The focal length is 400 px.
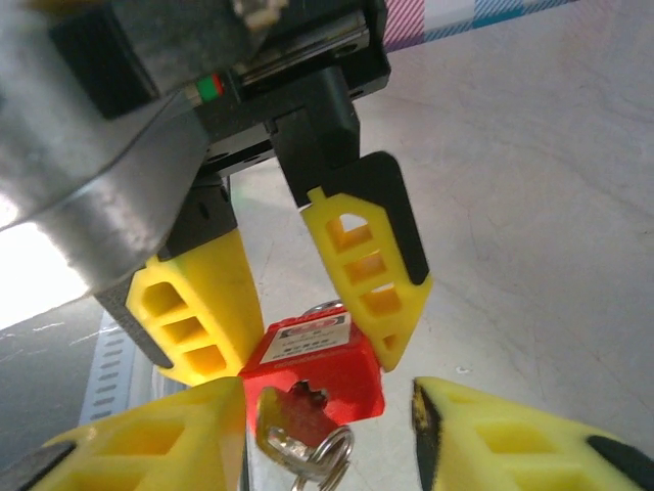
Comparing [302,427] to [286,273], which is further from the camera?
[286,273]

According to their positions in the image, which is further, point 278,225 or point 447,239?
point 278,225

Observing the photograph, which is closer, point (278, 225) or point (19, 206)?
point (19, 206)

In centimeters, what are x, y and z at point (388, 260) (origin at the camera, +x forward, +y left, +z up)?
(10.4, -1.7, -0.3)

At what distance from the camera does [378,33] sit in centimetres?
9.6

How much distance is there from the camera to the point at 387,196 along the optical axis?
9.6 centimetres

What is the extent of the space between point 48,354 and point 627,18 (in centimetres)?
82.6

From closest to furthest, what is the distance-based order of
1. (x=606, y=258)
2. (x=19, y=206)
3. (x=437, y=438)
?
1. (x=19, y=206)
2. (x=437, y=438)
3. (x=606, y=258)

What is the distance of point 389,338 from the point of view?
0.118 metres

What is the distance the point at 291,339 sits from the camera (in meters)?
0.126

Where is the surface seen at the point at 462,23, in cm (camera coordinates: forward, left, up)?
(68.1, -24.0, 38.3)

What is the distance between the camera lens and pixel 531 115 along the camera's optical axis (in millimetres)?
464

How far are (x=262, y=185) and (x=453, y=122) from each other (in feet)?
0.793

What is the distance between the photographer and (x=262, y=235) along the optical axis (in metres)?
0.418

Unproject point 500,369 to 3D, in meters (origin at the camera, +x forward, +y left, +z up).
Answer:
(0.284, -0.127, -0.087)

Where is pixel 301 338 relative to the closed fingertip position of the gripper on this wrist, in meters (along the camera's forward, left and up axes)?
(0.031, 0.008, 0.007)

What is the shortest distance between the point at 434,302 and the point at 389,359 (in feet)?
0.726

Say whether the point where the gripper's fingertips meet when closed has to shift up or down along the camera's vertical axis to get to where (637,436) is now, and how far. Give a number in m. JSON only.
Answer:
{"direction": "down", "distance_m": 0.080}

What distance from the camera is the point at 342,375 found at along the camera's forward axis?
4.18 inches

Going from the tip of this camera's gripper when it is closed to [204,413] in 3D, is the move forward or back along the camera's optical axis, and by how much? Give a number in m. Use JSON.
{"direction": "back", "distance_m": 0.019}

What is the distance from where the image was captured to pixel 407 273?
0.347ft

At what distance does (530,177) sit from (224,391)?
0.402m

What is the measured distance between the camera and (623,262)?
32.0 centimetres

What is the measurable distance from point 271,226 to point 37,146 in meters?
0.393

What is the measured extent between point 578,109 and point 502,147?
109mm

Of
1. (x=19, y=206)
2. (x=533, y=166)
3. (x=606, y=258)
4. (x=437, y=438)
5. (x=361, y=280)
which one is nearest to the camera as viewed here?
(x=19, y=206)

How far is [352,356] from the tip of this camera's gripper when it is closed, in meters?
0.015
